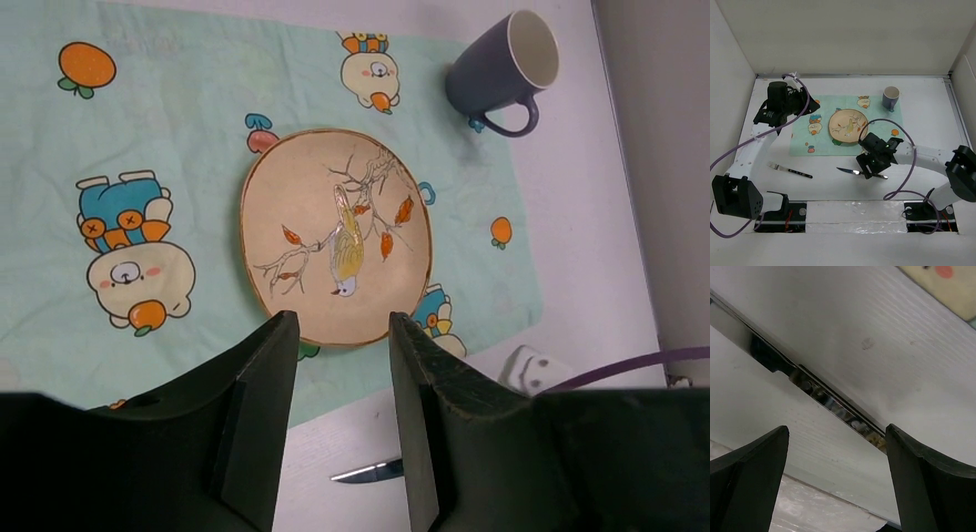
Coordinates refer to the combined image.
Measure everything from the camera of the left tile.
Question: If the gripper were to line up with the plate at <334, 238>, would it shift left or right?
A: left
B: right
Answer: A

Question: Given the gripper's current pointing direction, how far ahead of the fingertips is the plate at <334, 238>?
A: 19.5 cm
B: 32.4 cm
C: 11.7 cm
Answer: A

